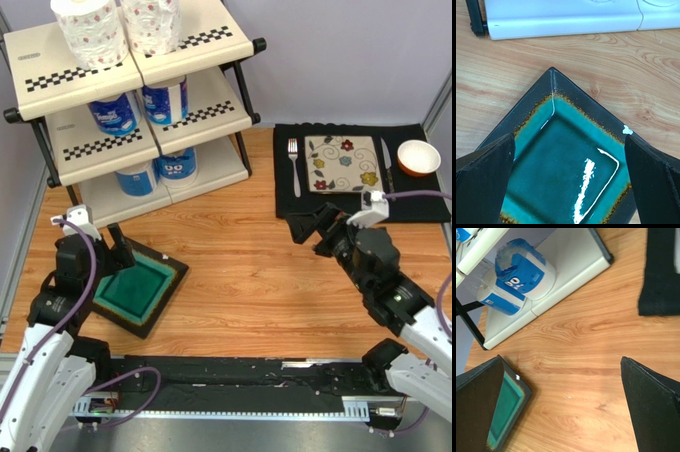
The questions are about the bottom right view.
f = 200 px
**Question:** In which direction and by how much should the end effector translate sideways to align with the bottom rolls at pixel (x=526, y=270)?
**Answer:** 8.1 cm to the left

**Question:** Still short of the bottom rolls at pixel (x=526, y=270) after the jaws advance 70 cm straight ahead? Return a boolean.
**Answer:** false

